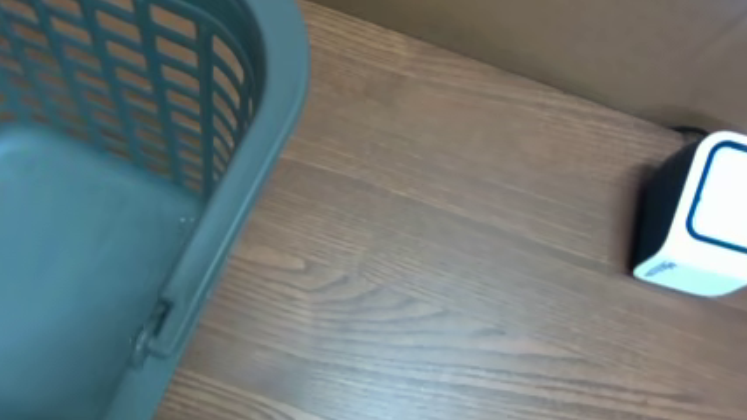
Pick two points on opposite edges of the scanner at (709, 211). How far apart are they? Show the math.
Real size ≈ 14.0 cm
Edges: (684, 292), (735, 134)
Size in the image = sqrt((735 - 684)^2 + (292 - 134)^2) = 166 px
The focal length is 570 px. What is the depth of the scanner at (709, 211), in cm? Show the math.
Depth = focal length * real size / size in the image = 570 * 14.0 / 166 = 48.1 cm
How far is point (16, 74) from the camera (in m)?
0.406
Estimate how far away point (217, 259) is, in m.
0.214
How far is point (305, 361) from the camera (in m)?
0.483
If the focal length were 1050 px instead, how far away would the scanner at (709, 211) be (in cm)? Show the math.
Depth = focal length * real size / size in the image = 1050 * 14.0 / 166 = 88.6 cm
